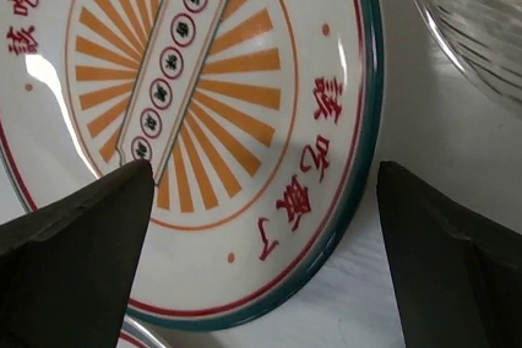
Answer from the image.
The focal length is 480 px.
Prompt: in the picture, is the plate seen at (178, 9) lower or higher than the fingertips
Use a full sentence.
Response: The plate seen at (178, 9) is higher in the picture.

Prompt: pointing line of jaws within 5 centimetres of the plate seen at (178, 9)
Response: Yep

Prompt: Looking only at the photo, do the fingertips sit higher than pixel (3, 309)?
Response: Yep.

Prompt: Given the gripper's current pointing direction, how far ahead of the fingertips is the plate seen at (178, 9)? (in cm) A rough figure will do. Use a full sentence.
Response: Counting only the direction the gripper points, the plate seen at (178, 9) is ahead of the jaw tips by 6 centimetres.

